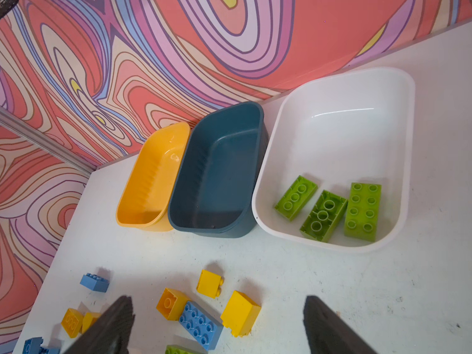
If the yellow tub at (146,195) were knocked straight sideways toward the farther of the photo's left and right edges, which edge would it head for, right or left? right
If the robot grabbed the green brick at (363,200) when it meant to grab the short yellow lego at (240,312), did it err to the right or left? right
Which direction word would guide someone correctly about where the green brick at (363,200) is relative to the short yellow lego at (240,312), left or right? right
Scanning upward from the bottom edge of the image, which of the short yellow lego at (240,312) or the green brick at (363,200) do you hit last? the green brick
